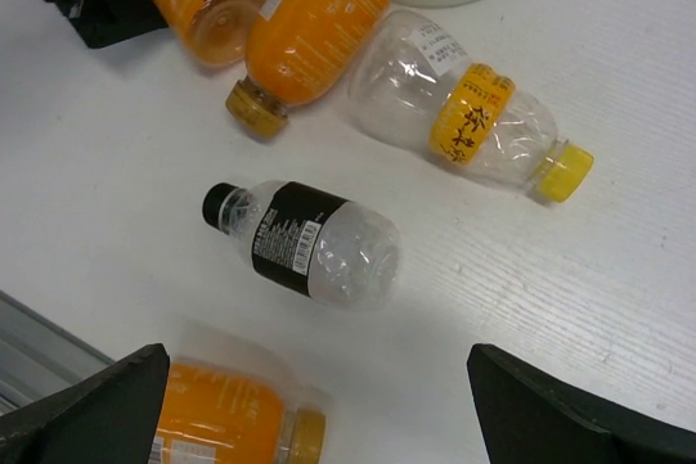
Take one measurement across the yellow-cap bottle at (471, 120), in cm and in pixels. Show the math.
Physical span: about 14.6 cm
Edge pixels: (363, 55), (579, 185)
Span in the image = sqrt((579 - 363)^2 + (185 - 55)^2) = 252 px
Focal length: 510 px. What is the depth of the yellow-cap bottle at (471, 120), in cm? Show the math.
Depth = focal length * physical span / span in the image = 510 * 14.6 / 252 = 29.5 cm
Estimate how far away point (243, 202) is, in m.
0.319
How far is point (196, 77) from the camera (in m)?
0.376
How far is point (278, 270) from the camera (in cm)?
29.7
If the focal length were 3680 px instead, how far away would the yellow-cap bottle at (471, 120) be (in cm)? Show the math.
Depth = focal length * physical span / span in the image = 3680 * 14.6 / 252 = 213.2 cm
